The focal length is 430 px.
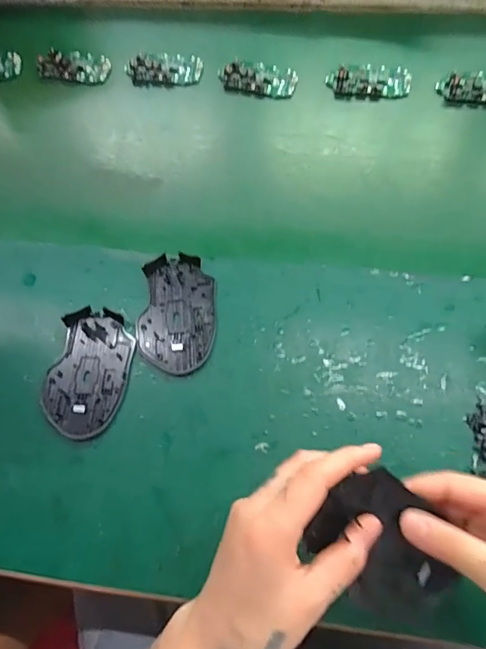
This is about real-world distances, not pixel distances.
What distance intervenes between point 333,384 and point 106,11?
0.617 m

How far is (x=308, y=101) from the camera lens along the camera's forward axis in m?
0.526

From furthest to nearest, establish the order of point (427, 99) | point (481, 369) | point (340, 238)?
point (427, 99), point (340, 238), point (481, 369)

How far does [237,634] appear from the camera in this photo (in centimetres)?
23.0

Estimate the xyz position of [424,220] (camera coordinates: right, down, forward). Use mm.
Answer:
(186, -107, 444)

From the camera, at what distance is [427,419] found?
1.199ft

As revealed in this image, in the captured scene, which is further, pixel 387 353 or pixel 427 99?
pixel 427 99

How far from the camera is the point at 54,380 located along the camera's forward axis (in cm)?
39.6

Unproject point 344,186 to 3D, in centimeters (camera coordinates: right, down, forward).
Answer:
(10.9, -14.8, 46.3)

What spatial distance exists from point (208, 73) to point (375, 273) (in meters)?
0.349

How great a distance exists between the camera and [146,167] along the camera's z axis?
498mm

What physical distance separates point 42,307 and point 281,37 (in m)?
0.474

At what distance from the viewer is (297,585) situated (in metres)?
0.233

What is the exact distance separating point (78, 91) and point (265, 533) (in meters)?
0.573

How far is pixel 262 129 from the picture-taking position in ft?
1.672

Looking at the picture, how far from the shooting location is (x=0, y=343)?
1.360ft

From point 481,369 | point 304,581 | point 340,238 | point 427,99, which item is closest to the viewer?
point 304,581

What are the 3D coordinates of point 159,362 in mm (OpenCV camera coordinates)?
(-77, 35, 397)

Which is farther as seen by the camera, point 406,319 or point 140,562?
point 406,319

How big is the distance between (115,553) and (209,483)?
9.0 centimetres

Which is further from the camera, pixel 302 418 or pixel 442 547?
pixel 302 418

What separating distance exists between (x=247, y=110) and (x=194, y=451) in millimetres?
408

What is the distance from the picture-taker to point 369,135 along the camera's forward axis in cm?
49.4
